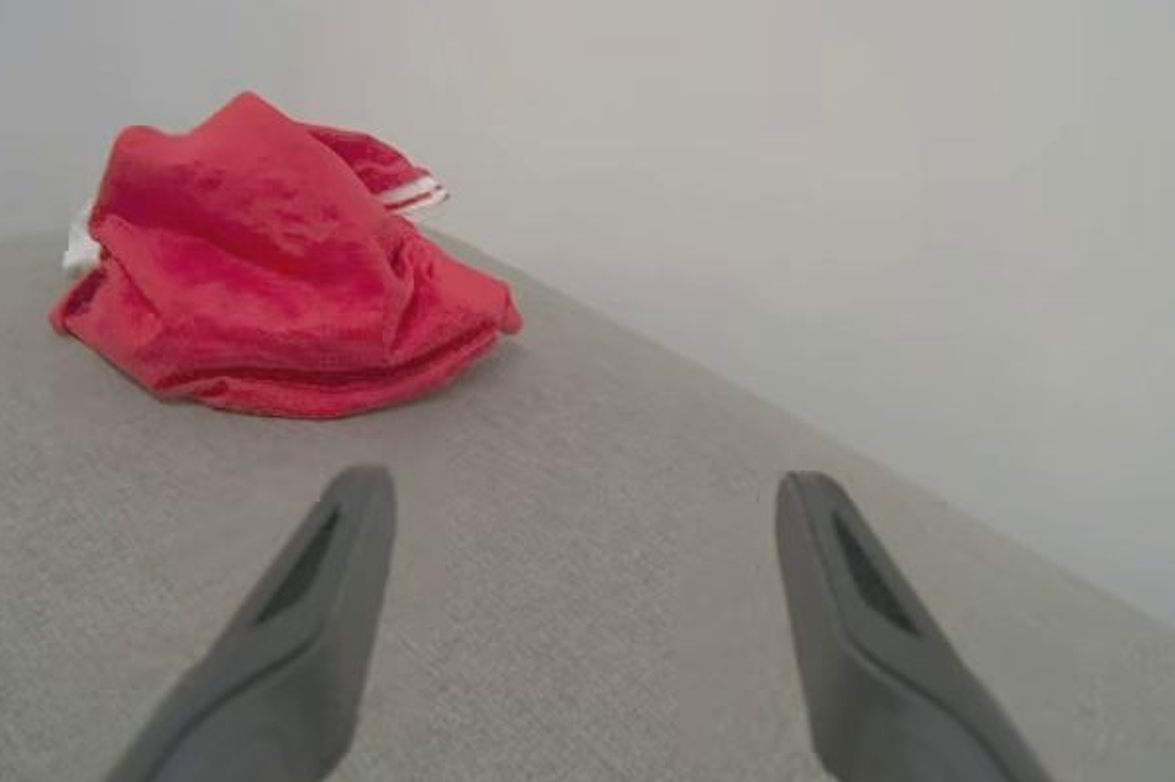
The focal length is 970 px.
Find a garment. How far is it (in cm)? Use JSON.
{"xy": [269, 296], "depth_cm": 37.6}
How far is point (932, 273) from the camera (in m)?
0.590
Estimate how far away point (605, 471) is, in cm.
39.4
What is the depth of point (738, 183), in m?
0.655
